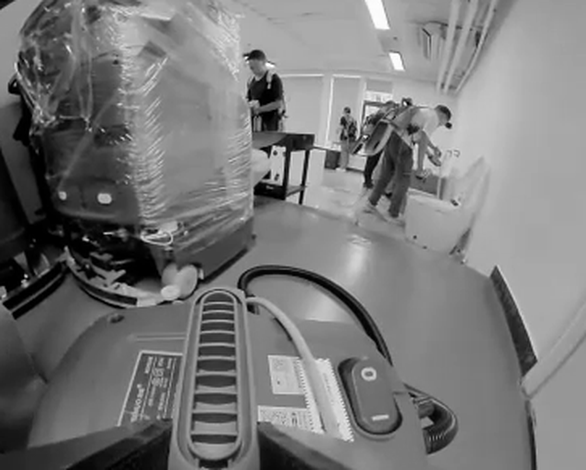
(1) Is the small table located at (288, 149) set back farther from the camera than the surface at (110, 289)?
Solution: yes
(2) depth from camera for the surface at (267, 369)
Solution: 138 millimetres
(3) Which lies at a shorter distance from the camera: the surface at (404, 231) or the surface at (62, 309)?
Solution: the surface at (62, 309)
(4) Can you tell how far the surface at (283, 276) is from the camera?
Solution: 1035 millimetres
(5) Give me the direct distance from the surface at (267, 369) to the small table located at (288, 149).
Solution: 2093 millimetres
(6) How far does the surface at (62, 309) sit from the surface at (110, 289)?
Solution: 254 millimetres
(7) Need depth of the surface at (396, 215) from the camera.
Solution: 3316 millimetres
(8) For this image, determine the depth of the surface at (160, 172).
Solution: 608 millimetres
